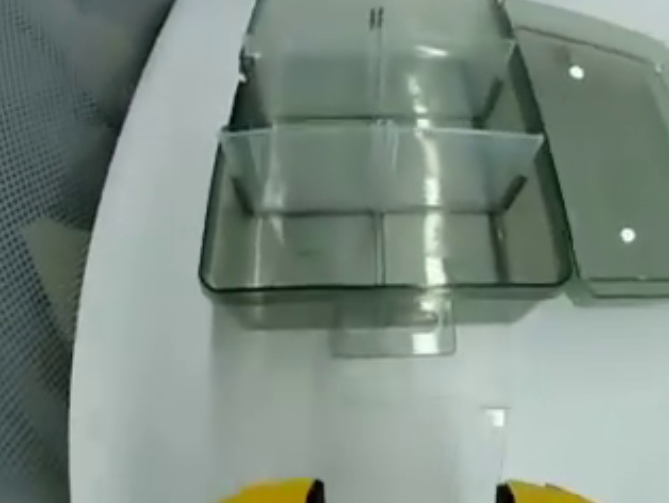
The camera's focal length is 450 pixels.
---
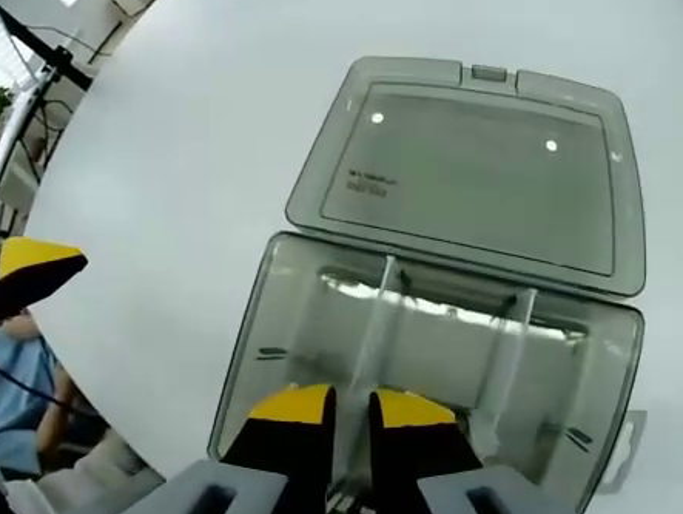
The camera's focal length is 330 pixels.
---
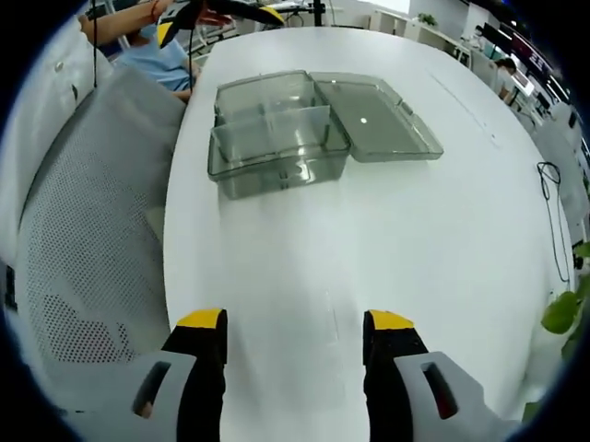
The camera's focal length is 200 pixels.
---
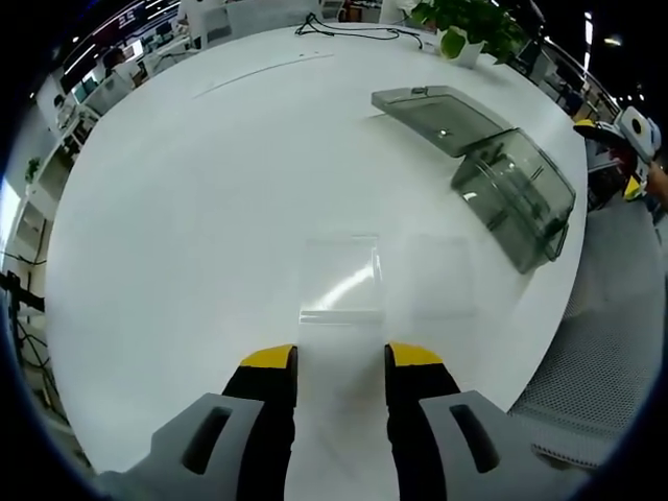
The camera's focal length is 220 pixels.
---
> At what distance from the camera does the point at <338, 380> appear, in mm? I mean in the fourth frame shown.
117mm
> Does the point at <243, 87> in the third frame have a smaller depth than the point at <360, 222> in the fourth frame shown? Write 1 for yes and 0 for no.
0
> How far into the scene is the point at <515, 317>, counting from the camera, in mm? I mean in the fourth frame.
134mm
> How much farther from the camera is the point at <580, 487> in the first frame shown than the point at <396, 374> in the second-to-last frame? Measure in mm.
91mm
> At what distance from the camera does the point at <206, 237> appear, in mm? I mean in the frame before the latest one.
168mm
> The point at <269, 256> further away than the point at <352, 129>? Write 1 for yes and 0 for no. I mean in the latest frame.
0
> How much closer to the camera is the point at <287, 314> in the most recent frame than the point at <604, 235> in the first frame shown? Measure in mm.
21mm
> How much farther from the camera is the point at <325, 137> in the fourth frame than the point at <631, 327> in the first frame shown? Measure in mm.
36mm
